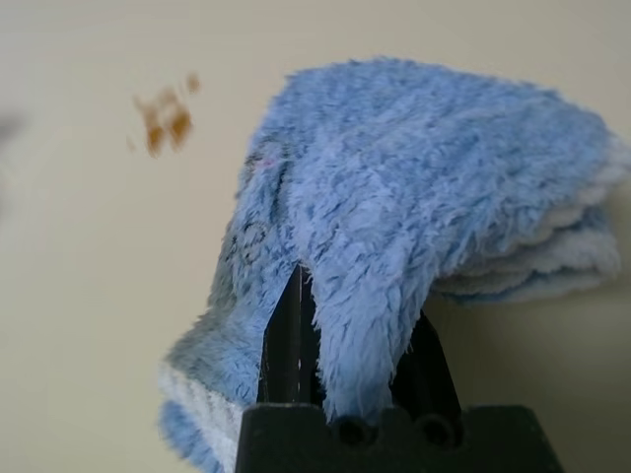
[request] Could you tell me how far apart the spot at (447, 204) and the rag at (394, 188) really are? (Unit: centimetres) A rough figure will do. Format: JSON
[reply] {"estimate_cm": 1}
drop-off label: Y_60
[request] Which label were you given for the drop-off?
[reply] Y_60
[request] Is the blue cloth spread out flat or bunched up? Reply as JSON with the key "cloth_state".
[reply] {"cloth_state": "bunched up"}
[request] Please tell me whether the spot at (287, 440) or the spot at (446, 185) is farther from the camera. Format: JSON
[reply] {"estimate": "spot at (446, 185)"}
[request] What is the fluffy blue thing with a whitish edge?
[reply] It is a soft cloth, like a small towel or cleaning rag.
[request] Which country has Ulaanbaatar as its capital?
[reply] Mongolia
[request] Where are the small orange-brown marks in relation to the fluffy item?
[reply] They are on the pale surface, to the left of the fluffy item.
